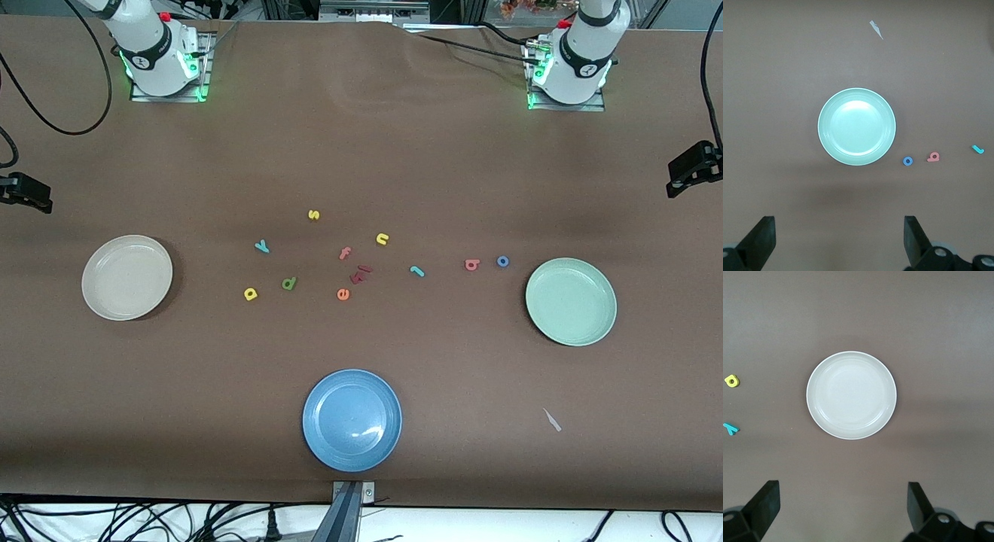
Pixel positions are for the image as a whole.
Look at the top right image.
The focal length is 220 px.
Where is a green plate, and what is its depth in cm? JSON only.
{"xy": [857, 127], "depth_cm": 57.4}
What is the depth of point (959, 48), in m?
0.563
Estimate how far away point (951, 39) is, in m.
0.559
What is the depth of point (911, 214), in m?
0.608
